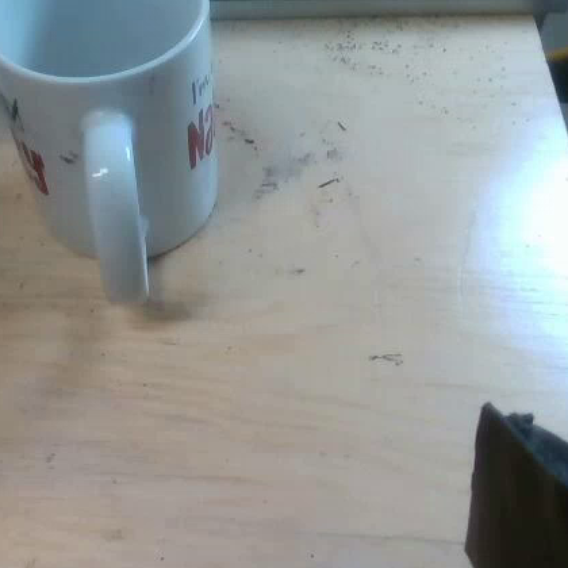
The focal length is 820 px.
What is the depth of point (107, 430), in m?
0.30
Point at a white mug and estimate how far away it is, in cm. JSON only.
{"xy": [106, 125], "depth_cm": 27.4}
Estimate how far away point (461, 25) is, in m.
0.42
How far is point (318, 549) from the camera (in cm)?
27.0
